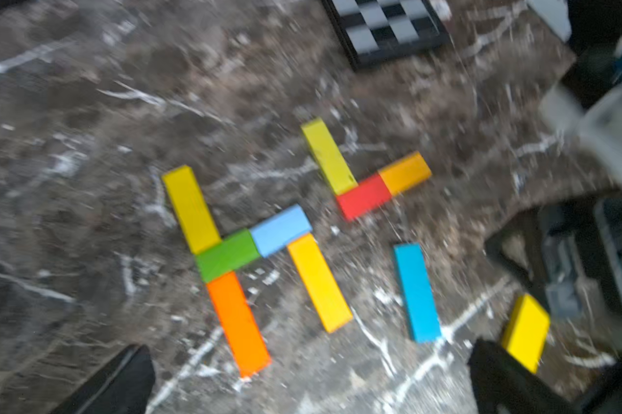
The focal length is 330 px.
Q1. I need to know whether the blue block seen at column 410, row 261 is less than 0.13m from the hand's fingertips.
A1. No

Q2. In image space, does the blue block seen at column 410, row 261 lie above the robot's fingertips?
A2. Yes

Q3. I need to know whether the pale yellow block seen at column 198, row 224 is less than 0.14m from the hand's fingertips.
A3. No

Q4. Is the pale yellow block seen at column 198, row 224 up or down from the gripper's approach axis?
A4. Down

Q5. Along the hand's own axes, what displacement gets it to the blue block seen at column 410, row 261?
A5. Right by 0.113m / down by 0.156m / forward by 0.216m

